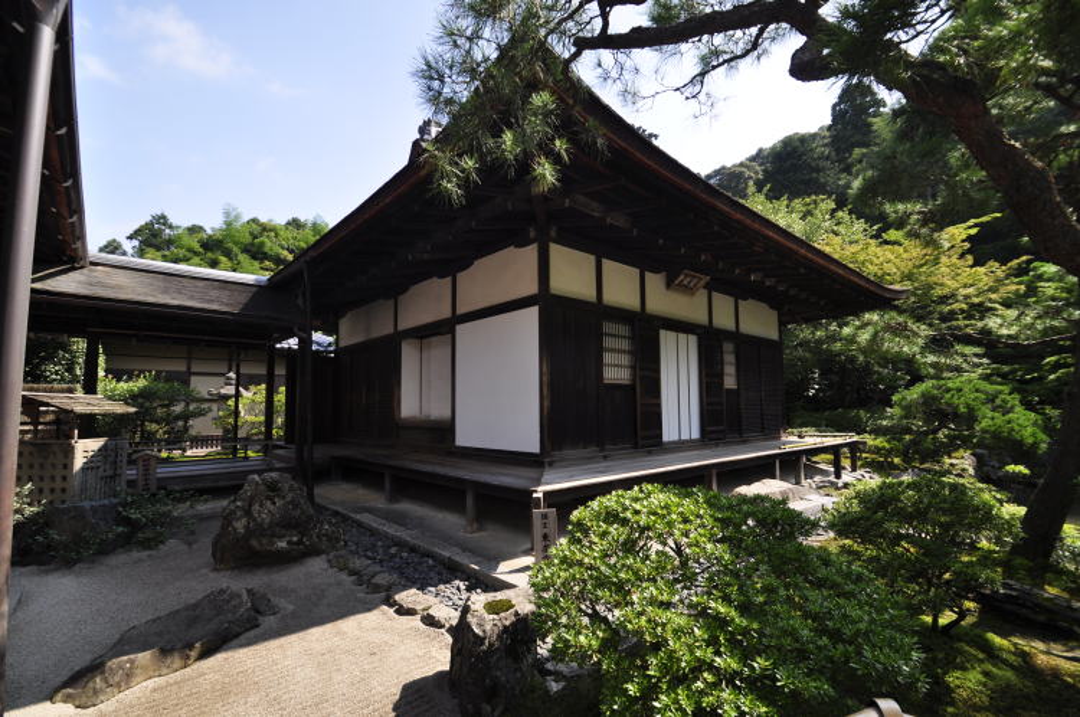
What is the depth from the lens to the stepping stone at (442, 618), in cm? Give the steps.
Opposite edges: (423, 612), (456, 623)
Physical span across the line of sight ≈ 27.1 cm
Span in the image = sqrt((456 - 423)^2 + (623 - 612)^2) = 35 px
Focal length ≈ 460 px
Depth = focal length * physical span / span in the image = 460 * 27.1 / 35 = 356.2 cm
